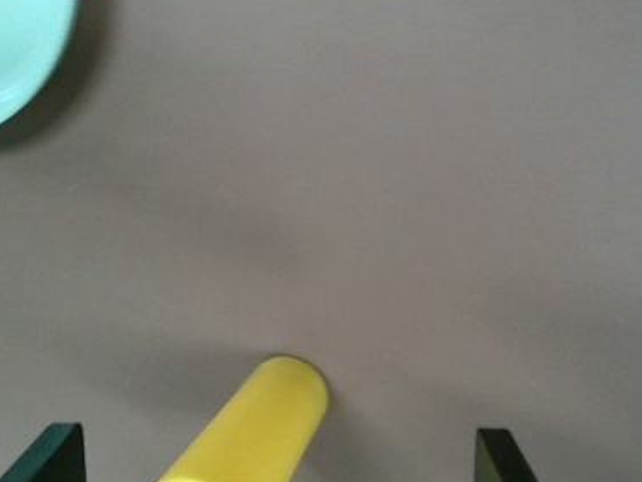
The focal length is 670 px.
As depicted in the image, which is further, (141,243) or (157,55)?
(141,243)

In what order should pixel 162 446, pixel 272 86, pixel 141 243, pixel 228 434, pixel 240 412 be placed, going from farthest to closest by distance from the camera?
pixel 162 446, pixel 141 243, pixel 272 86, pixel 240 412, pixel 228 434

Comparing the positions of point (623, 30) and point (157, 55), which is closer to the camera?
point (623, 30)

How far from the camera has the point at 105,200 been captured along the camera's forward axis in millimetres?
398

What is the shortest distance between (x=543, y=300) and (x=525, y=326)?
0.055 ft

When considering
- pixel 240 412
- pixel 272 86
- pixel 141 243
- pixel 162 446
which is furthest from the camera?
pixel 162 446

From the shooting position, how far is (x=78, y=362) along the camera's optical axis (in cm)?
42.9

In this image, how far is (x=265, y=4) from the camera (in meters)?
0.348

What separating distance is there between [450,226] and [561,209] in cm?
5.7

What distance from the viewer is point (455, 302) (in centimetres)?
35.9

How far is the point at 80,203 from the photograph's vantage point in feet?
1.322

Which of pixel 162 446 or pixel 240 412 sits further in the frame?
pixel 162 446

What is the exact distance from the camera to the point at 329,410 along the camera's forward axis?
0.392m

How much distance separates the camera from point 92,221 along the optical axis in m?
0.404

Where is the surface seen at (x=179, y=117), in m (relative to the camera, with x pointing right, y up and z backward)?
(-0.080, 0.070, -0.375)

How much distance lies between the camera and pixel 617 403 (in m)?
0.348

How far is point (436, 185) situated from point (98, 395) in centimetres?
25.2

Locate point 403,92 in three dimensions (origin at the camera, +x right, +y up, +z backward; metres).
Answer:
(0.043, 0.077, -0.341)

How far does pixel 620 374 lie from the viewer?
0.344 metres

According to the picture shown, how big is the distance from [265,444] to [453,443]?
0.403ft

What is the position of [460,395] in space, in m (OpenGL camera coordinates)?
(0.076, -0.084, -0.369)

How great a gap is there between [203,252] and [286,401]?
0.332ft

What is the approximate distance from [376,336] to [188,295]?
0.373ft
